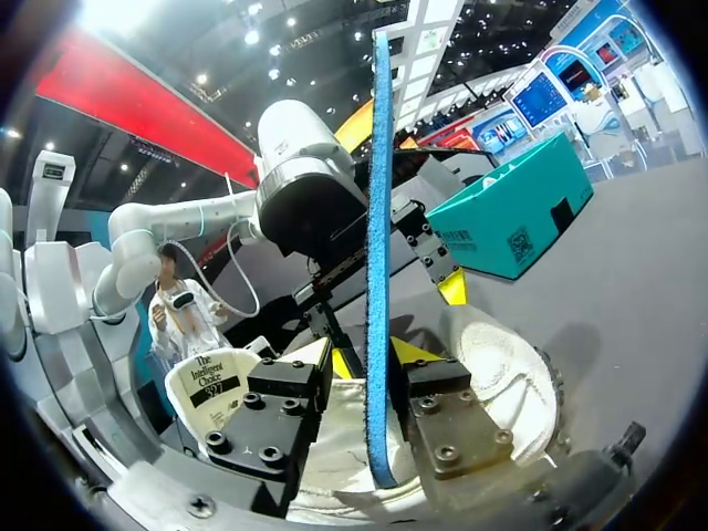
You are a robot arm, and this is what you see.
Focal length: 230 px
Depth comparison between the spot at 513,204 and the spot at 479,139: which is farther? The spot at 479,139
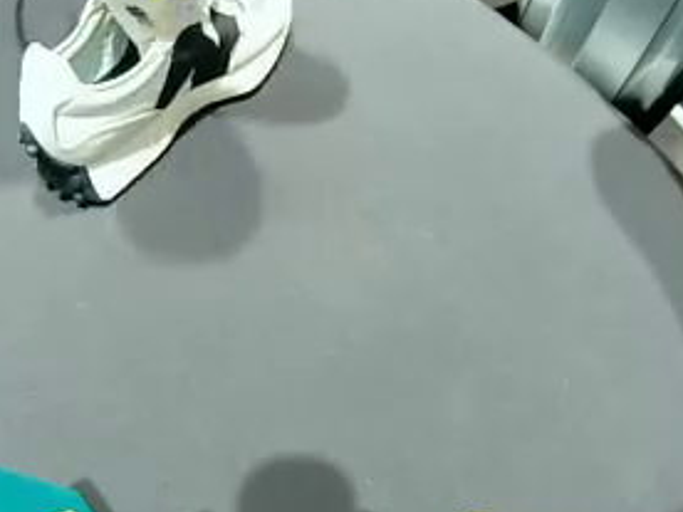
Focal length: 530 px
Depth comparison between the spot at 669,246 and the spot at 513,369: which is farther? The spot at 669,246
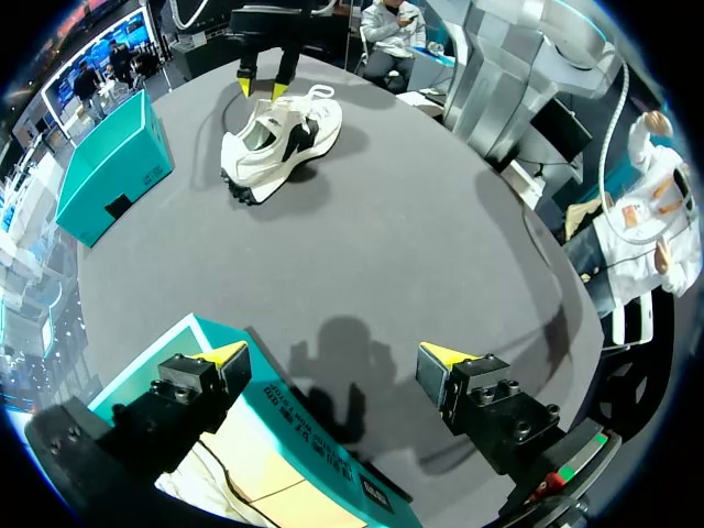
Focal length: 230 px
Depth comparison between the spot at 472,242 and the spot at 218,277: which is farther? The spot at 472,242
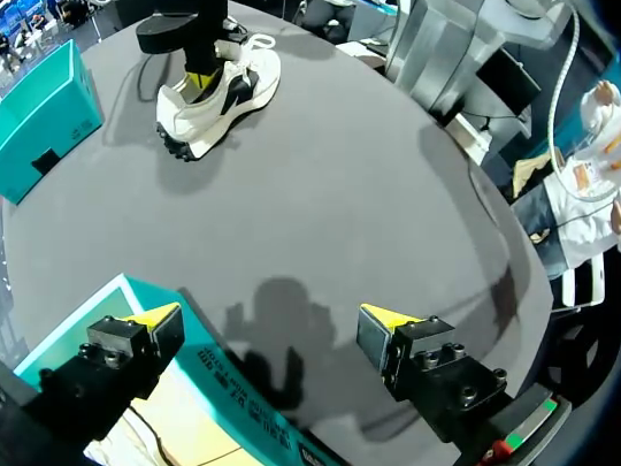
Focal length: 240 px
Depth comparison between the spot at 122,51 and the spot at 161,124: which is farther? The spot at 122,51
